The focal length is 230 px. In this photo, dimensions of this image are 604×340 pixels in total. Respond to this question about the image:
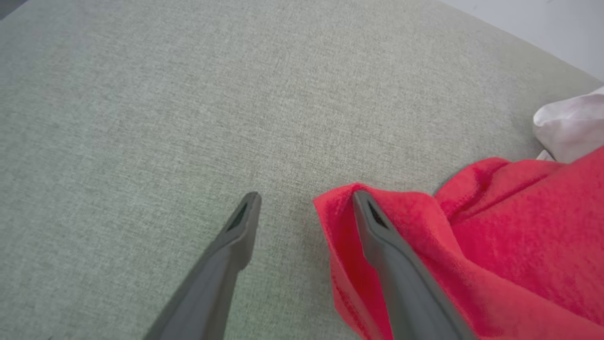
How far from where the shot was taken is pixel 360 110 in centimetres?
14.4

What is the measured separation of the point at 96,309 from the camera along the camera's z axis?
0.290ft

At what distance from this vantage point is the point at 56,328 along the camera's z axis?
8.4cm

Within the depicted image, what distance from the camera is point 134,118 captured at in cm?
12.3

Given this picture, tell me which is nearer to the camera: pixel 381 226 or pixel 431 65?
pixel 381 226

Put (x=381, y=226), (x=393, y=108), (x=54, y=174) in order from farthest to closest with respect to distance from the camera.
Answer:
1. (x=393, y=108)
2. (x=54, y=174)
3. (x=381, y=226)

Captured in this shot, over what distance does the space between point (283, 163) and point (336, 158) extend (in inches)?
1.14

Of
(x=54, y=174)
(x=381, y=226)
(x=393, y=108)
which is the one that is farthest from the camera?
(x=393, y=108)

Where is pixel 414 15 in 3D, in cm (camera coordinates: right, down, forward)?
(10.8, -14.0, 21.3)

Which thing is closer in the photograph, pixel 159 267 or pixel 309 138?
pixel 159 267

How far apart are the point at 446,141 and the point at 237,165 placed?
0.13 meters

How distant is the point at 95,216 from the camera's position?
0.10 meters

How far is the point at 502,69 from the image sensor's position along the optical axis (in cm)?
19.3

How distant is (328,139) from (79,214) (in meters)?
0.12

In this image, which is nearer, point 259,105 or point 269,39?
point 259,105

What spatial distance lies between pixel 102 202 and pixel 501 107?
0.26 metres

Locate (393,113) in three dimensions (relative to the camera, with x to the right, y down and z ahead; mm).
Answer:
(60, -32, 147)

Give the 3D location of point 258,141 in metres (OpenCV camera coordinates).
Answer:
(-0.022, -0.012, 0.126)

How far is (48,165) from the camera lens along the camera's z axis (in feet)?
0.35

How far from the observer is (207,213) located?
4.24 inches

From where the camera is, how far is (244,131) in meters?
0.13

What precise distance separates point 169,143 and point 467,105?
19.3 centimetres

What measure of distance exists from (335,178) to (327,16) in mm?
146
